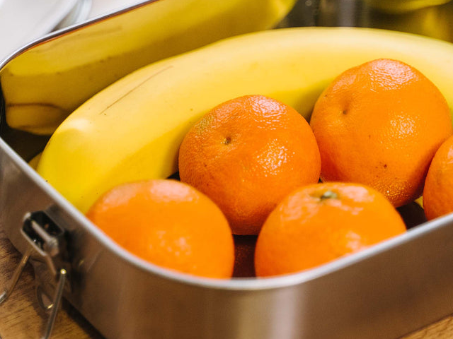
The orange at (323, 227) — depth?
15.3 inches.

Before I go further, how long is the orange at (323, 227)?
1.8 inches.

